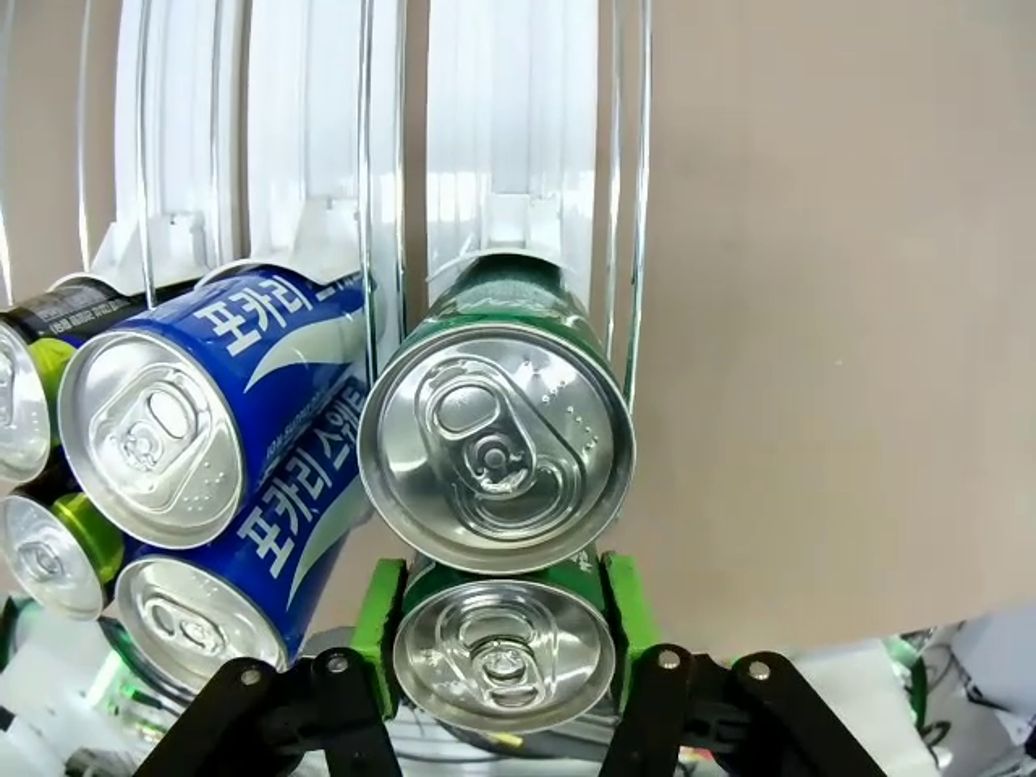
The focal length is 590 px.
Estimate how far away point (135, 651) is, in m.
0.496
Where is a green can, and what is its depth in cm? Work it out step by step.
Location: (497, 445)
Opposite edges: (364, 479), (609, 369)
Apparent size = √((609 − 364)² + (479 − 369)²) = 269 px
True size ≈ 5.0 cm
Depth = focal length × true size ÷ apparent size = 590 × 5.0 ÷ 269 = 11.0 cm
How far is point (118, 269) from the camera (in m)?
0.173
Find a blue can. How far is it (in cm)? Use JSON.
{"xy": [185, 403], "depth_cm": 10.5}
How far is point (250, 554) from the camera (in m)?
0.130
